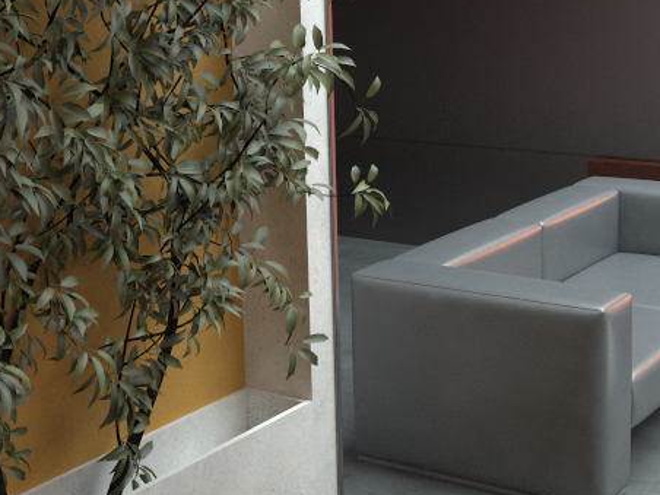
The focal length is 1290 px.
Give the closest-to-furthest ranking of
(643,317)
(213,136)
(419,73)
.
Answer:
(213,136), (643,317), (419,73)

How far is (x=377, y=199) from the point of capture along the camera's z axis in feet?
11.8

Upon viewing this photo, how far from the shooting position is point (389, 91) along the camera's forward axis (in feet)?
23.9

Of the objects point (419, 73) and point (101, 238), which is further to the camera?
point (419, 73)

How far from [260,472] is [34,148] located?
1154mm

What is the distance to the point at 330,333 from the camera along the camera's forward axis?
3910mm

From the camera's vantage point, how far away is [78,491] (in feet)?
11.3

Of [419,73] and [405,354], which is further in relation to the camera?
[419,73]

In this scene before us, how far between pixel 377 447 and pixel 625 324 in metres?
0.97

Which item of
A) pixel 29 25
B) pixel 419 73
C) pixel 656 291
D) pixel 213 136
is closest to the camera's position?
pixel 29 25

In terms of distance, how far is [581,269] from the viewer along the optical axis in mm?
5274

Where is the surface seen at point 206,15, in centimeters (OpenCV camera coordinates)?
(-32, -60, 333)

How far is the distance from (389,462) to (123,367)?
133cm

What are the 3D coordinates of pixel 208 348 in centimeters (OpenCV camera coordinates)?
(-35, 29, 384)

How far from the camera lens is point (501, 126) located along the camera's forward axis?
691cm

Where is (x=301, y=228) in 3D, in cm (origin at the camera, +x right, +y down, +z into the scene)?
(-8, -6, 376)

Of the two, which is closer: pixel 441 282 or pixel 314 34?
pixel 314 34

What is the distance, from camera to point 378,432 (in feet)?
14.2

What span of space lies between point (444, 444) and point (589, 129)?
2899 millimetres

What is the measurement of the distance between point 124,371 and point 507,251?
6.27ft

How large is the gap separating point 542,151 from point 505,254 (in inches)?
88.2

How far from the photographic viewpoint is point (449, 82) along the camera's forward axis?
704 cm

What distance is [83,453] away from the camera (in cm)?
348
